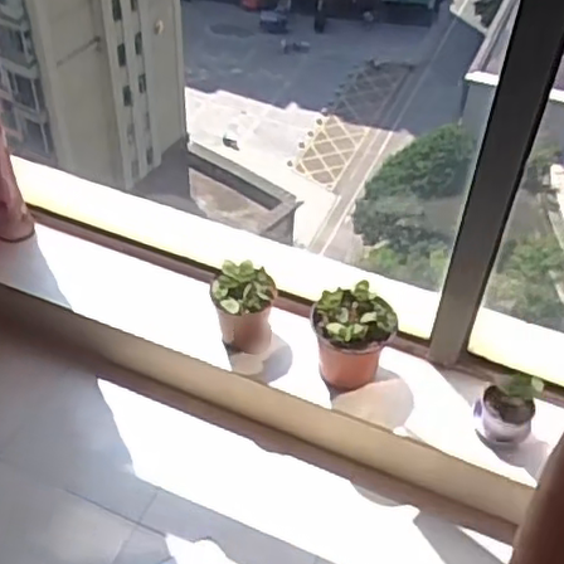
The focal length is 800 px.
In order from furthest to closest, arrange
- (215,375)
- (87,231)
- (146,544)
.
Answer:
(87,231) > (215,375) > (146,544)

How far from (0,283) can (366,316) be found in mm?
705

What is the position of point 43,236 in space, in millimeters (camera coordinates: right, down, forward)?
(-480, -92, 1596)

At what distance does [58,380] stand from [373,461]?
60.6 centimetres

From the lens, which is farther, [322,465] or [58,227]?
[58,227]

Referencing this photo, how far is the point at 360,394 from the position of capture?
1382mm

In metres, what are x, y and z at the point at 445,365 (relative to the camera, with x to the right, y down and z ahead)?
(0.289, 0.149, 1.434)

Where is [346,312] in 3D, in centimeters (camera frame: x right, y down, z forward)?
(10.8, 5.2, 134.7)

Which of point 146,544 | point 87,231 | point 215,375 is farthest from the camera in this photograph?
point 87,231

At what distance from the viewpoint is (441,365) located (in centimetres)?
143.4

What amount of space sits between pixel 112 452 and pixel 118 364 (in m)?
0.18

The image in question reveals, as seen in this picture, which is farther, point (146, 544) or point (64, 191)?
point (64, 191)

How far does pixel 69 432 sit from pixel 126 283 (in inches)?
12.11

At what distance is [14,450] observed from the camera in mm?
1382

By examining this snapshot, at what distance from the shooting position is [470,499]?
1.36 m

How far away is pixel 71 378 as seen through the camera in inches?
59.29

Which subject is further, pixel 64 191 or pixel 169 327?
pixel 64 191

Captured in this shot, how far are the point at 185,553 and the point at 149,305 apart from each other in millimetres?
467

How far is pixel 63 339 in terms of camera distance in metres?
1.52

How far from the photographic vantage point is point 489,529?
1346 mm

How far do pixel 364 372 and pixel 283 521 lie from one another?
291 millimetres

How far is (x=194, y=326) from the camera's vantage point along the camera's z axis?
1503 millimetres

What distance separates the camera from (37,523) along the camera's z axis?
4.277 ft
